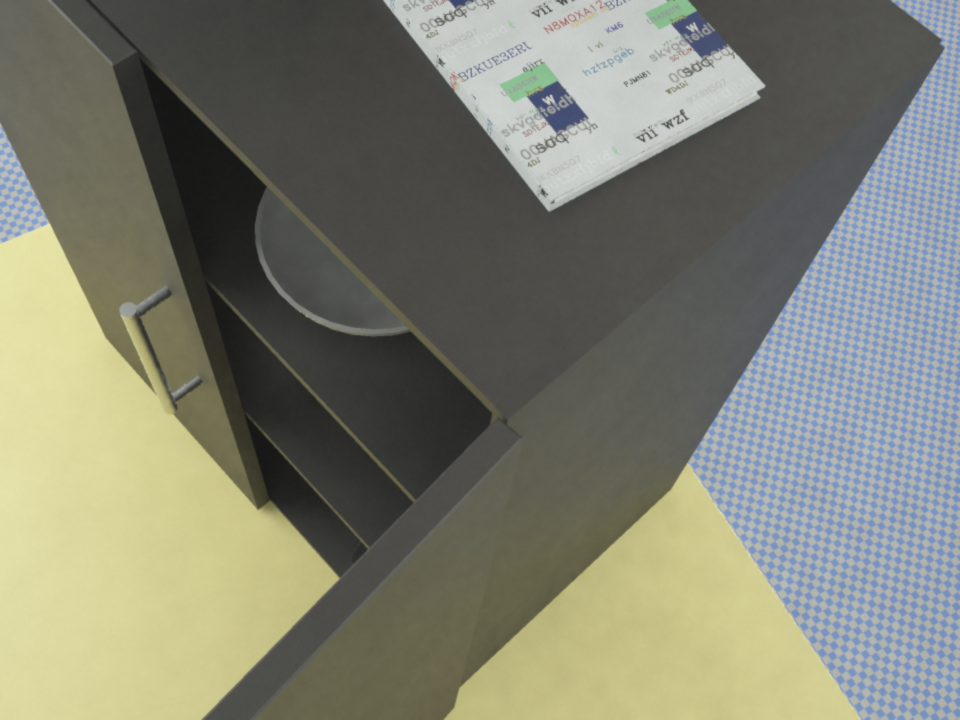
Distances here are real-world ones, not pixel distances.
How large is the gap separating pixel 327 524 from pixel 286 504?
0.044 meters

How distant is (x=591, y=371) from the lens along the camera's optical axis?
1.760 ft

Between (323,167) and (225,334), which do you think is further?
(225,334)

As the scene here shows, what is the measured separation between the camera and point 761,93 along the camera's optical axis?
22.44 inches

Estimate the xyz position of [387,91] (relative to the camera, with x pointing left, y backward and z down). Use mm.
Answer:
(43, -557, -125)

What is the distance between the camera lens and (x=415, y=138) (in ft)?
1.792

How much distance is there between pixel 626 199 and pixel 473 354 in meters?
0.106

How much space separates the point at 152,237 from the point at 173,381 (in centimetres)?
32.9

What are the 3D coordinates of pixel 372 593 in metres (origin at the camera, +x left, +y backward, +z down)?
(0.041, -0.455, 0.089)

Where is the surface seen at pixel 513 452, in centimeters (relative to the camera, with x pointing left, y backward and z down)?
(-1.4, -48.9, 3.8)

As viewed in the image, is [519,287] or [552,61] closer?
[519,287]

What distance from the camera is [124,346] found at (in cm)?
113.5

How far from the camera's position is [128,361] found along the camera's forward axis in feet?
3.877

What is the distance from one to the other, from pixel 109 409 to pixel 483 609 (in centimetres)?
51.8

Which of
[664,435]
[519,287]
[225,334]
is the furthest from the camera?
[225,334]

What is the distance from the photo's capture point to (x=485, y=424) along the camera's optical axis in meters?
0.720

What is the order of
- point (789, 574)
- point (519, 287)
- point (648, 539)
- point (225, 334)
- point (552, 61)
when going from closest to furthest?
point (519, 287) < point (552, 61) < point (225, 334) < point (648, 539) < point (789, 574)

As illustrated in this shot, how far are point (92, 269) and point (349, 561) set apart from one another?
354mm

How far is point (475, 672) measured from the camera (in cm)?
108.4

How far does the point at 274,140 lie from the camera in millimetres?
541

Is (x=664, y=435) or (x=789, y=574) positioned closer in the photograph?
(x=664, y=435)

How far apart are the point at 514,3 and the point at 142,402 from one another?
73.4 cm

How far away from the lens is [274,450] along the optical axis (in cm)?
115.9
